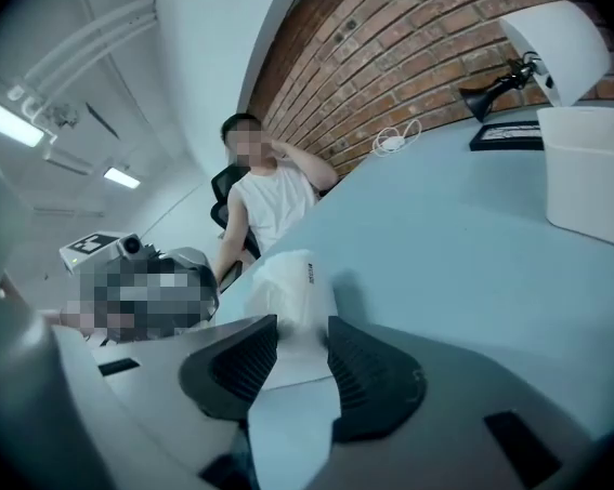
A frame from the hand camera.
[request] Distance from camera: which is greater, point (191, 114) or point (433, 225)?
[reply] Point (191, 114).
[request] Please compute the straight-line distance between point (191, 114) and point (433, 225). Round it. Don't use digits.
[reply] Two hundred forty-two centimetres.
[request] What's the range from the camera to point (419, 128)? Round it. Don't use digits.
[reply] Forty-two centimetres.
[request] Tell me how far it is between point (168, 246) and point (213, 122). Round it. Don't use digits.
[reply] Three hundred nineteen centimetres.
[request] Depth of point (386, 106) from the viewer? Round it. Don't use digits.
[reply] Forty-four centimetres.
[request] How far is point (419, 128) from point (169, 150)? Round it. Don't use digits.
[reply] Four hundred fifty-three centimetres.
